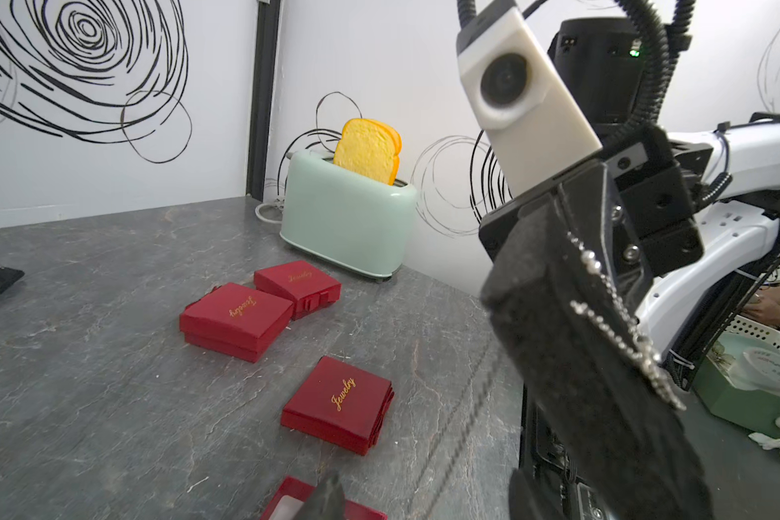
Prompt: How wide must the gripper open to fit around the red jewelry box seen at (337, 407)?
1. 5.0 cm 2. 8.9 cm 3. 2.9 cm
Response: 2

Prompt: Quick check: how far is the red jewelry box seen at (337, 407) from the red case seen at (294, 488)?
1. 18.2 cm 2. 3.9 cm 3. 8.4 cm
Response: 3

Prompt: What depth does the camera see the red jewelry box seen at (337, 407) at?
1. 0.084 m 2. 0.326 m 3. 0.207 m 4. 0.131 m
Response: 2

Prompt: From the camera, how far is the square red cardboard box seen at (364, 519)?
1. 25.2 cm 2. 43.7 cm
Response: 1

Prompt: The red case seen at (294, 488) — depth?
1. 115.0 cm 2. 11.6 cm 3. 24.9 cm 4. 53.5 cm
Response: 3

